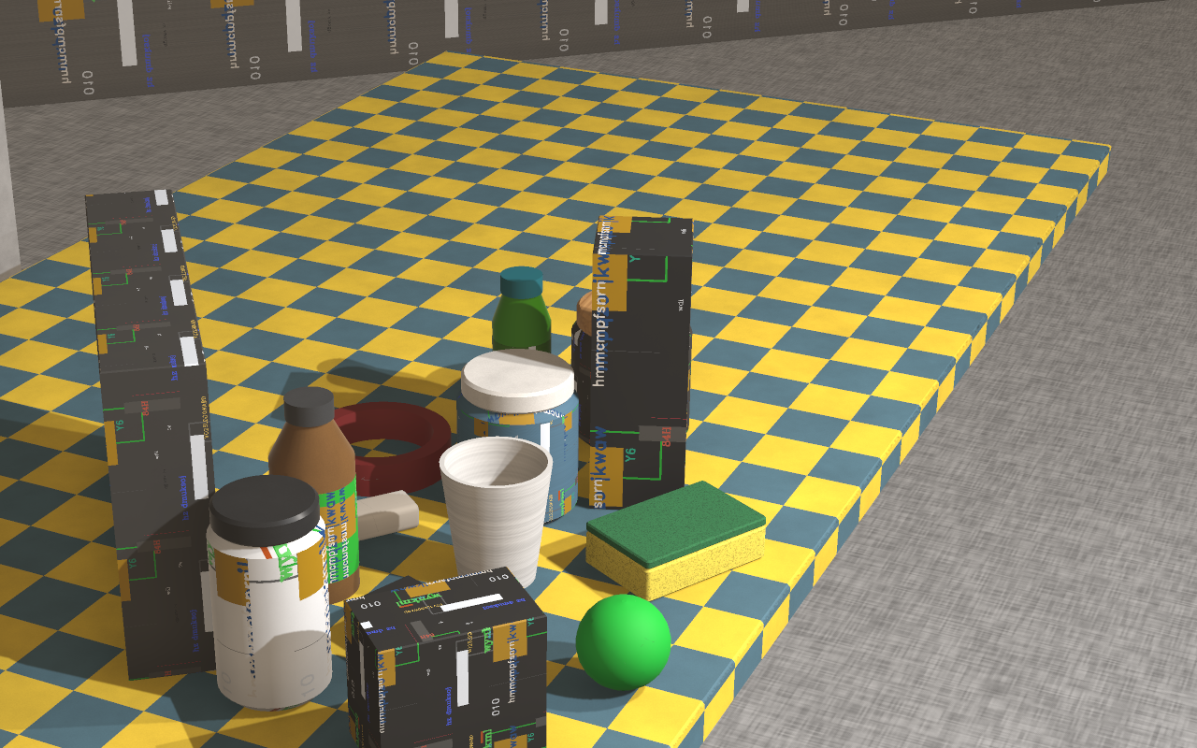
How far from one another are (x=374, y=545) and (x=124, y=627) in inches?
8.22

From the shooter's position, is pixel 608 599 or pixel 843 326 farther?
pixel 843 326

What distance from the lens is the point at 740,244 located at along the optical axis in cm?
184.9

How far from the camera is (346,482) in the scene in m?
1.254

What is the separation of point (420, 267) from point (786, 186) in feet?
1.321

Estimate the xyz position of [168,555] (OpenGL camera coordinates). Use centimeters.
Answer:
(-24.3, -10.3, -117.0)

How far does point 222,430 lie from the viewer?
149.6 centimetres

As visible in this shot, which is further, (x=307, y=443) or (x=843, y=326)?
(x=843, y=326)

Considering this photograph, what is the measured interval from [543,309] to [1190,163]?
302.5 cm

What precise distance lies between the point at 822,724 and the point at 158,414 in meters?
1.383

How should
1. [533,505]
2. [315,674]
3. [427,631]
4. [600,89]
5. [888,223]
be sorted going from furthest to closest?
[600,89] → [888,223] → [533,505] → [315,674] → [427,631]

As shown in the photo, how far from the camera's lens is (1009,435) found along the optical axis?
3.054 metres

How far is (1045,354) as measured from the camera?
10.895ft

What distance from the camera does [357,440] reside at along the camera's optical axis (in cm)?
148.1

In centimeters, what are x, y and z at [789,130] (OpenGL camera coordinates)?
(19.9, 25.3, -215.0)

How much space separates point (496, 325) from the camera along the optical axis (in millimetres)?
1470

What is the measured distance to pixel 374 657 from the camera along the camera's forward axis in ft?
3.533
